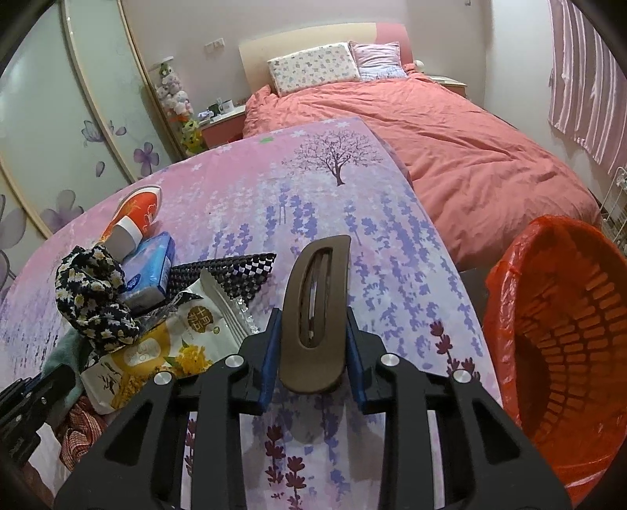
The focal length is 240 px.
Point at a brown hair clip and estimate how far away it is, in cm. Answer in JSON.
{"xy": [315, 309], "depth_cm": 10.9}
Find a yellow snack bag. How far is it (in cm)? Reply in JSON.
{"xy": [169, 345], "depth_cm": 11.6}
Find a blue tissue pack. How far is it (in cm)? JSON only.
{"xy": [151, 270], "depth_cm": 14.2}
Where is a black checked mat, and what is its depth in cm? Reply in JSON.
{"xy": [227, 270], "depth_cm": 15.6}
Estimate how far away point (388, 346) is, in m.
0.114
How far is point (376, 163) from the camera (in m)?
0.225
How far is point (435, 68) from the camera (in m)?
1.632
